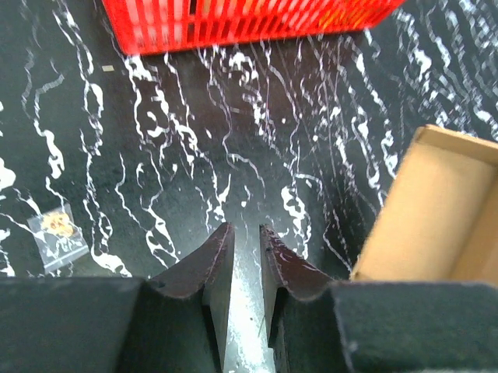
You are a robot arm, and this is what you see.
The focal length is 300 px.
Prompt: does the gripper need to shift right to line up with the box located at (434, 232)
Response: Yes.

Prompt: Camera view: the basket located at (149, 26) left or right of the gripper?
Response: The answer is left.

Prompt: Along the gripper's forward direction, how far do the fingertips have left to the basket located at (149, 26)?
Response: Roughly 0.249 m.

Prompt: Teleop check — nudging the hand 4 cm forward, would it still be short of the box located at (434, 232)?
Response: Yes.

